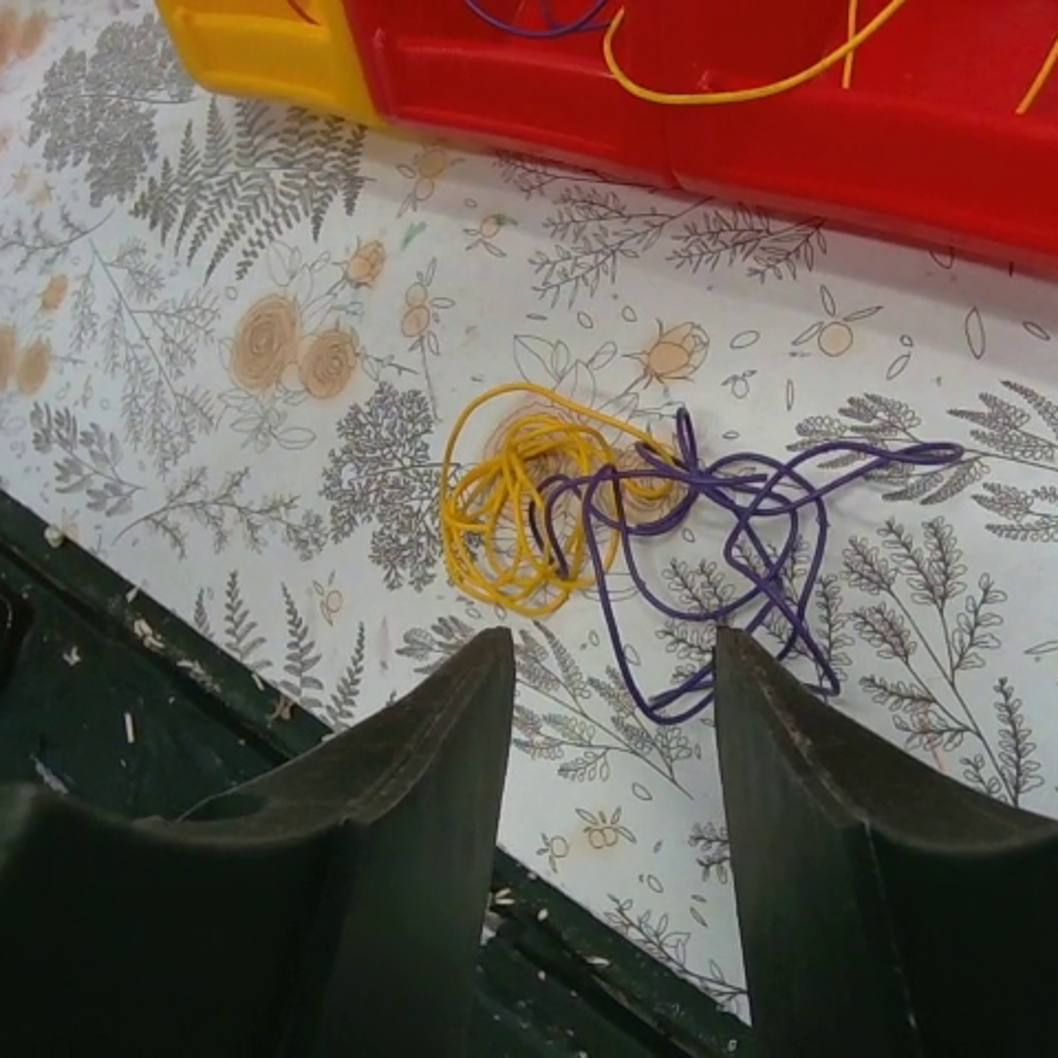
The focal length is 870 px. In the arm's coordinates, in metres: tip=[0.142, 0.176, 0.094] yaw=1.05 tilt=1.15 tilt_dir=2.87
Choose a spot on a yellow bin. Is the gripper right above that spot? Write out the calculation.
Yellow bin: pixel (274, 49)
Where the gripper would land: (777, 674)
Error right in the picture ≈ -0.158 m
Error up in the picture ≈ 0.219 m
Picture right, in the arm's axes = (cos(yaw), sin(yaw)) = (cos(1.05), sin(1.05)) = (0.498, 0.867)
Picture up, in the arm's axes = (-sin(yaw), cos(yaw)) = (-0.867, 0.498)
Move = error right · picture right + error up · picture up = -0.158 · (0.498, 0.867) + 0.219 · (-0.867, 0.498) = (-0.269, -0.028) m
Target = tip + move = (0.142, 0.176) + (-0.269, -0.028) = (-0.127, 0.148) m
Length of the move = √((-0.269)² + (-0.028)²) = 0.270 m
Lined up (within 0.02 m)? 0.270 ≥ 0.02, so no
